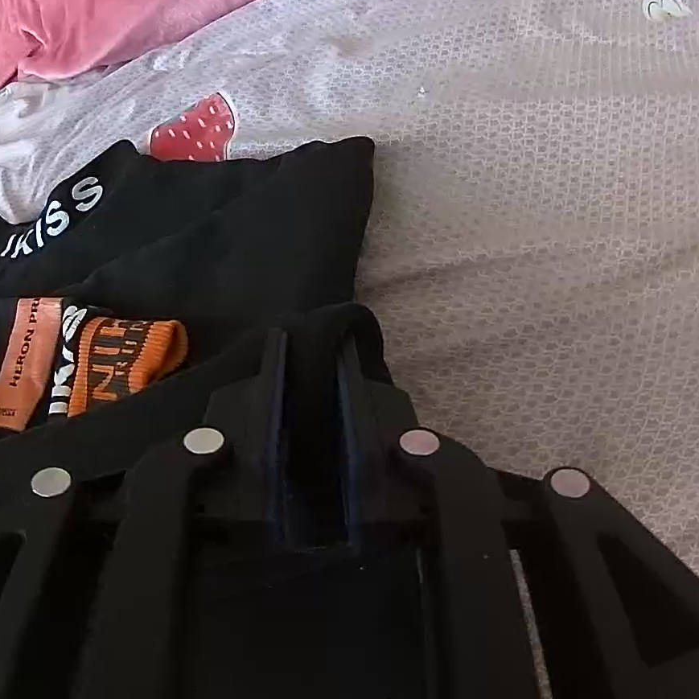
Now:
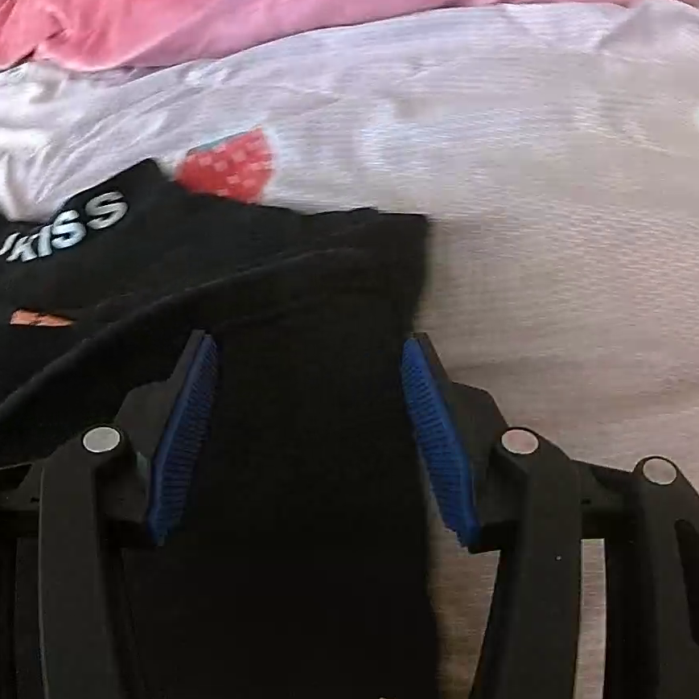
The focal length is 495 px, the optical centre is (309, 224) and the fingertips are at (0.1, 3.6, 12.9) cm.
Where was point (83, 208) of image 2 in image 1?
[67, 197]
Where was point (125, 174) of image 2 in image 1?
[99, 159]
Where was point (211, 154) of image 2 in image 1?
[175, 126]
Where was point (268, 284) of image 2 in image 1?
[230, 225]
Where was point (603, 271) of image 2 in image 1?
[555, 164]
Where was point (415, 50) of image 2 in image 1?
out of view
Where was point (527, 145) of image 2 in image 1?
[467, 60]
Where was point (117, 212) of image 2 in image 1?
[97, 194]
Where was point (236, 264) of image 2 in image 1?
[205, 215]
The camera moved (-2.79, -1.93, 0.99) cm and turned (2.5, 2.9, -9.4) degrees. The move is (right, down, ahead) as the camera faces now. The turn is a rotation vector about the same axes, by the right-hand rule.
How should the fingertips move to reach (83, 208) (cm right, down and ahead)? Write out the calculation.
In image 1: (67, 197)
Lens distortion: too large to triangulate
Depth ~ 24.1 cm
Right of the camera ~ -11.9 cm
Down from the camera ~ -0.8 cm
Offset = (right, down, depth) - fingertips = (-11.9, -0.8, 24.1) - (0.1, 3.6, 12.9) = (-12.0, -4.4, 11.2) cm
Between the fingers? no
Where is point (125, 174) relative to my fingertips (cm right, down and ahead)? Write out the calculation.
In image 1: (99, 159)
Lens distortion: too large to triangulate
Depth ~ 25.3 cm
Right of the camera ~ -9.9 cm
Down from the camera ~ -2.7 cm
Offset = (right, down, depth) - fingertips = (-9.9, -2.7, 25.3) - (0.1, 3.6, 12.9) = (-10.0, -6.3, 12.4) cm
Between the fingers? no
